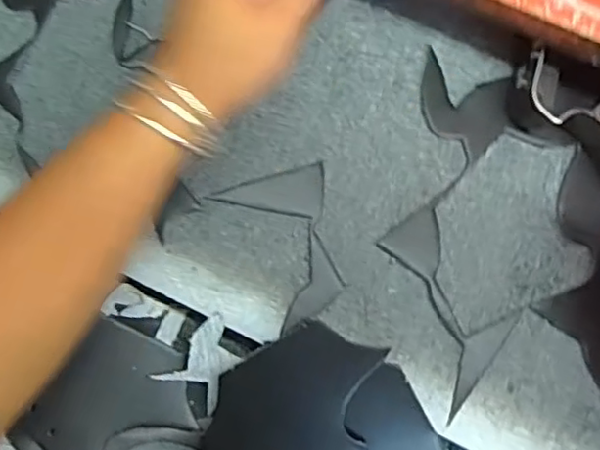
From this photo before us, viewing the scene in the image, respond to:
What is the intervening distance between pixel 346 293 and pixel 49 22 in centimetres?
28.3

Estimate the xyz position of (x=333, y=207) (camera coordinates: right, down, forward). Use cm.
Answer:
(2.0, -1.3, 42.7)

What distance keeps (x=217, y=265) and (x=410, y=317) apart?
13.1 centimetres

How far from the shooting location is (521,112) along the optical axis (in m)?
0.453

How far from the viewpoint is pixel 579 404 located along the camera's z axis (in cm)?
44.5

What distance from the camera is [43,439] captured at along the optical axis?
38.6 cm

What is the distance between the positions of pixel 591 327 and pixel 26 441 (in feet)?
1.231

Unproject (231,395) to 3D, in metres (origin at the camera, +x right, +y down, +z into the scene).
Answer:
(-0.048, 0.110, 0.408)

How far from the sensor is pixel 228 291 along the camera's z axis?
40.6 centimetres

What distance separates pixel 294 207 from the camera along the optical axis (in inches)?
16.61

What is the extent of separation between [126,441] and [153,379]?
0.141 ft

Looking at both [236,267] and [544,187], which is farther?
[544,187]

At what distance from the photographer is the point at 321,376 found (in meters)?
0.404

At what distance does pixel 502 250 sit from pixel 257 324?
17.2 centimetres

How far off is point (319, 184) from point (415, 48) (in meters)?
0.123

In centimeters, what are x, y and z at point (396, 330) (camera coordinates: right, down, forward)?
(5.9, 6.7, 42.6)

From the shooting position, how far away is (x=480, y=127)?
1.482 feet

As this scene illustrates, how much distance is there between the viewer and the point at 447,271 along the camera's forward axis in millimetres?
436

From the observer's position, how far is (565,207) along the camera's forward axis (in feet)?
1.496
